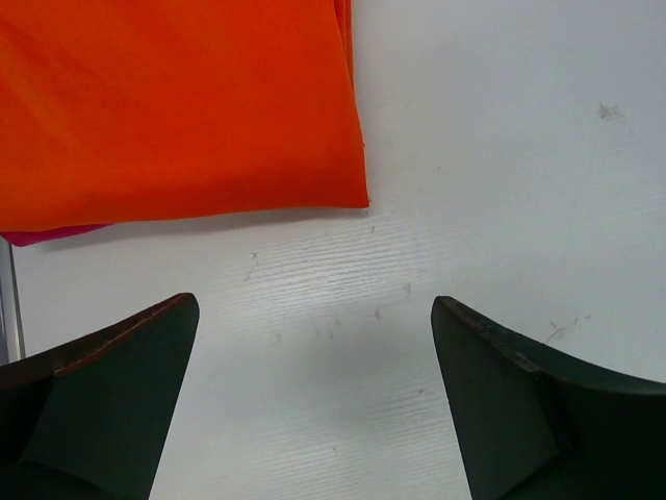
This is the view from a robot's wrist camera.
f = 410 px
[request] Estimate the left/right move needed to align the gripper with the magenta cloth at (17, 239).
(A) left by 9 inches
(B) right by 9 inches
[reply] (A)
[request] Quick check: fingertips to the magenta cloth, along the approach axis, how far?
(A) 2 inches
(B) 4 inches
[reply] (B)
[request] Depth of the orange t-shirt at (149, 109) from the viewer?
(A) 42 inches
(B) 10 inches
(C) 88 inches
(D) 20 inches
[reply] (B)
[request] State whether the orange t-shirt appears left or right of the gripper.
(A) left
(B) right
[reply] (A)
